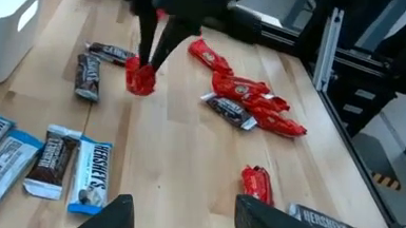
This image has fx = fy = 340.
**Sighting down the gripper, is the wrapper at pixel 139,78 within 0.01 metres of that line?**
No.

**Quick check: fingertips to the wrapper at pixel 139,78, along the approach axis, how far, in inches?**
10.8 inches.

